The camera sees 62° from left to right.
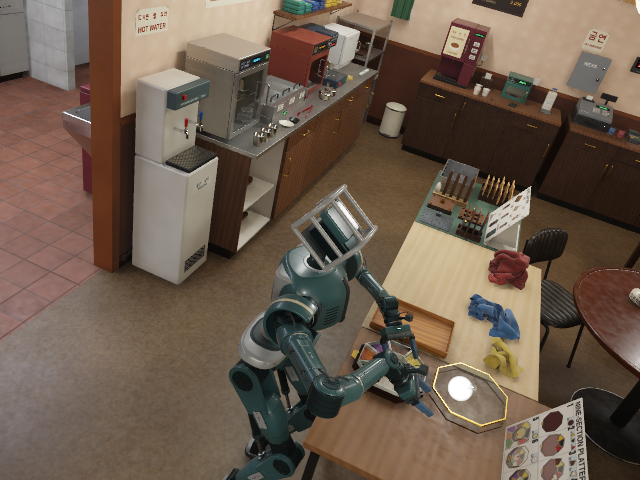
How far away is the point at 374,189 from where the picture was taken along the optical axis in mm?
5142

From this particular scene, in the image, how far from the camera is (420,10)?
5.902 m

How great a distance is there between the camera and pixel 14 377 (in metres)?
2.576

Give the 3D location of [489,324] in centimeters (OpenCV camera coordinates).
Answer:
(77.1, 38.4, 240.8)

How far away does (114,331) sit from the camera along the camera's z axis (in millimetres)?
2952

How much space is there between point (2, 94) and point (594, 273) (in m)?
5.346

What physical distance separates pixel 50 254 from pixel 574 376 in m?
3.481

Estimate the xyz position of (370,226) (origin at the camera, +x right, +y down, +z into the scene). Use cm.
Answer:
(15.6, -4.2, 163.5)

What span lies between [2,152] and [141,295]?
2059 mm

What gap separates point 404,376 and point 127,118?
2.155 m

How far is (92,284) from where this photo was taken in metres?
3.224

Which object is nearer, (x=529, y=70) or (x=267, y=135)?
(x=267, y=135)

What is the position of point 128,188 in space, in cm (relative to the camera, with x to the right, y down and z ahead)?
(-114.6, -30.8, 316.6)

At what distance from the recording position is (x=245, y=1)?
3.647 metres

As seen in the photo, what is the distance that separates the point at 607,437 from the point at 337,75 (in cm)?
349.0

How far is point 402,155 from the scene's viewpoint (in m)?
6.022

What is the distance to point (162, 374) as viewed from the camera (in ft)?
9.119

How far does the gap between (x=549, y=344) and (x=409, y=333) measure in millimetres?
2158

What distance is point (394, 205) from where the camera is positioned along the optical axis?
495.2 cm

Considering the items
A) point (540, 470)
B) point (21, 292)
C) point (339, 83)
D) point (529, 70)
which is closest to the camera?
point (540, 470)

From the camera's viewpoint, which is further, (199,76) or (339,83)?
(339,83)

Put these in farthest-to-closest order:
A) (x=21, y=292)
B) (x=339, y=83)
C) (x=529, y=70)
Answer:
(x=529, y=70) > (x=339, y=83) > (x=21, y=292)

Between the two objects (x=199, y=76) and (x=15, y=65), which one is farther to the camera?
(x=15, y=65)
